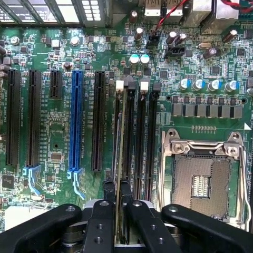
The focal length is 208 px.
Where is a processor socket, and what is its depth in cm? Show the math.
Location: (202, 180)
Endpoints: (158, 176), (246, 180)
Apparent span = √((246 − 158)² + (180 − 176)²) = 88 px
True span ≈ 7.7 cm
Distance from the camera = focal length × true span ÷ apparent span = 208 × 7.7 ÷ 88 = 18.2 cm
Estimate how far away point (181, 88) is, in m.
0.185
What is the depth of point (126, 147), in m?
0.190
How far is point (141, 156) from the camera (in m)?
0.189
